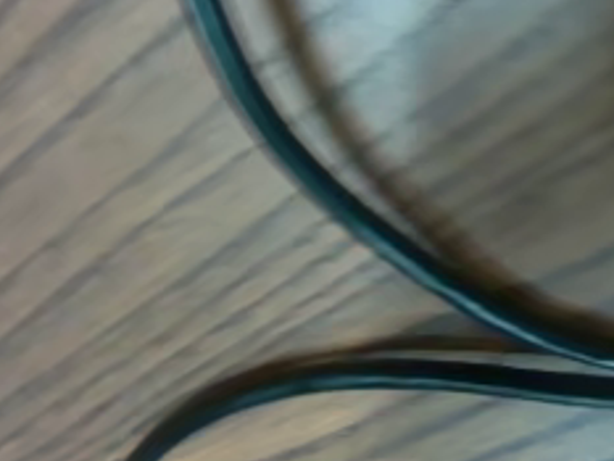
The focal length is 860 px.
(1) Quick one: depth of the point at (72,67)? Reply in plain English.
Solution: Its depth is about 137 mm.
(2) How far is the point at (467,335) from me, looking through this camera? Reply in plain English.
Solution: Estimated at 134 mm.
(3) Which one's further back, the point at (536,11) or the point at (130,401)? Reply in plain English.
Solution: The more distant is the point at (130,401).
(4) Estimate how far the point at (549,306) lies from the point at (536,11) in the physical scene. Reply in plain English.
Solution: I'd say 45 mm.
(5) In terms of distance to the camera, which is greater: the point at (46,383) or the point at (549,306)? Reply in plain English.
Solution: Looks like the point at (46,383).
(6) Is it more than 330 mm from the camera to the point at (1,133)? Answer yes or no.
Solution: No
